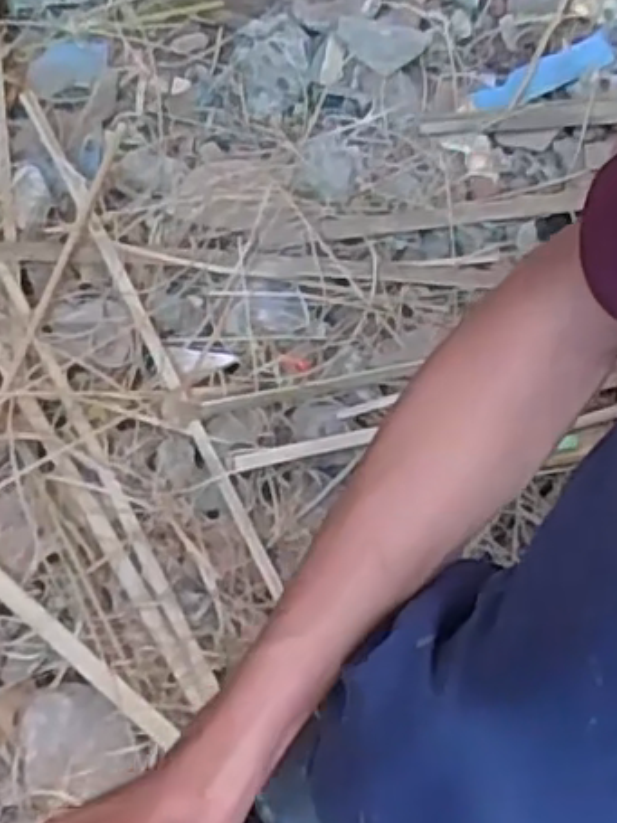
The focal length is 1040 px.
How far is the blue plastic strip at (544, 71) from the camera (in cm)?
118.6
